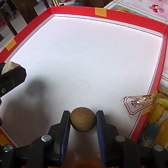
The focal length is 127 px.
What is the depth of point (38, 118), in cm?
15.1
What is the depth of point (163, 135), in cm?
11.1
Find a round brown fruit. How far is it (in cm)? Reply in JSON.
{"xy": [83, 122], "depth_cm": 10.8}
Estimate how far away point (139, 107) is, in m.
0.11
